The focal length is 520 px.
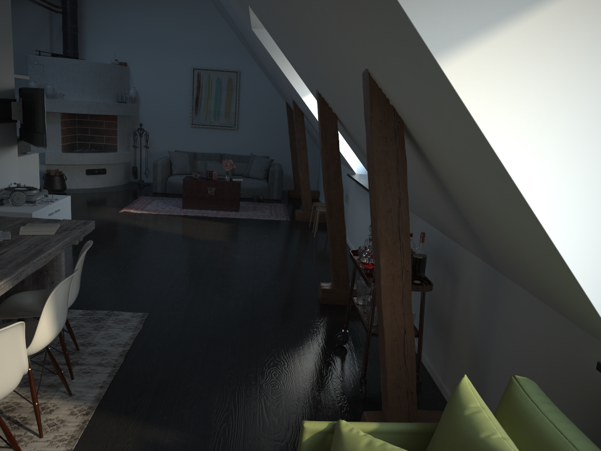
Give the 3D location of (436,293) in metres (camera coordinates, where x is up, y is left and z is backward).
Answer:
(-0.46, -0.92, -3.49)

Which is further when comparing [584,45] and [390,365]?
[390,365]

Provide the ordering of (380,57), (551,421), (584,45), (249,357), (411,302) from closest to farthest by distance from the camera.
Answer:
1. (584,45)
2. (551,421)
3. (380,57)
4. (411,302)
5. (249,357)

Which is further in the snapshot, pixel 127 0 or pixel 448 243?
pixel 127 0

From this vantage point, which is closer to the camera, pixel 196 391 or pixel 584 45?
pixel 584 45

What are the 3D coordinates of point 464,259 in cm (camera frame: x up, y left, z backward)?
(-20, -97, -306)

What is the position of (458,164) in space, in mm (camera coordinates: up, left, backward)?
(229, -594, -1963)

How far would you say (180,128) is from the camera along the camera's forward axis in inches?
424

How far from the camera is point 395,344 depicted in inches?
99.3

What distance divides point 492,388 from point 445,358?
0.66 meters

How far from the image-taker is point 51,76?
9.14 metres

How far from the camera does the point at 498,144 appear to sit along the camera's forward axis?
1.51 metres

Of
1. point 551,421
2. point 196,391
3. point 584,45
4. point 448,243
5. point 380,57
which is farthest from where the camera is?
point 448,243

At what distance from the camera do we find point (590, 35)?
1.46 m

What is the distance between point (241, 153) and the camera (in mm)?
10974

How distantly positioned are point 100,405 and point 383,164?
204 centimetres

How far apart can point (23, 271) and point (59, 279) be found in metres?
1.01

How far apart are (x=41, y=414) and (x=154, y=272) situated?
2.50 meters

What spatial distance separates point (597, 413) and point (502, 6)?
1.41m

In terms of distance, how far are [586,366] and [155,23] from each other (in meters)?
10.3

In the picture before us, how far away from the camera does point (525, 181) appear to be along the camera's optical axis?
60.7 inches

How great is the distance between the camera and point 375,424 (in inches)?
72.7

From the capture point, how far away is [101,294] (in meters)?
4.53
